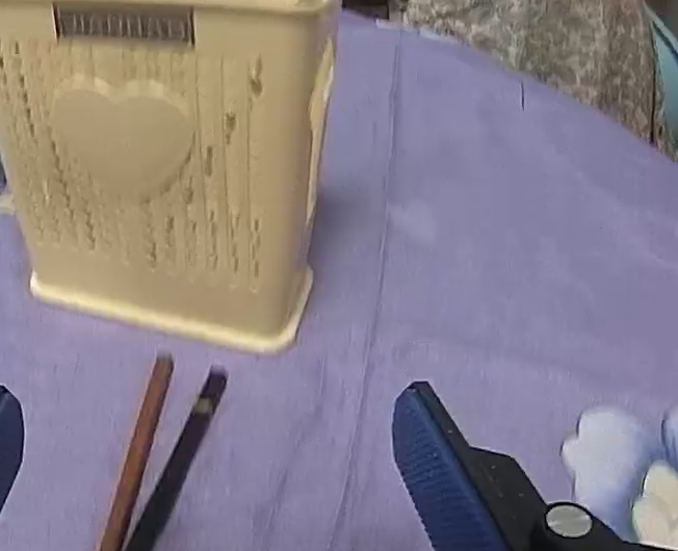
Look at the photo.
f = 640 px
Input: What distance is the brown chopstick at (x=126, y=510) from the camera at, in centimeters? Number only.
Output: 20.5
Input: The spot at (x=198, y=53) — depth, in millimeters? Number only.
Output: 192
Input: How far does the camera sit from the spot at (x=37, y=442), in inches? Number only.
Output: 8.8
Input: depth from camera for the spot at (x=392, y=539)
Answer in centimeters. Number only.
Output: 21.4
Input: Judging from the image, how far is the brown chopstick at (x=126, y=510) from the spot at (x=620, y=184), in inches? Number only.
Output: 14.7
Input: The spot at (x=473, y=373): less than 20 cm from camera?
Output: no
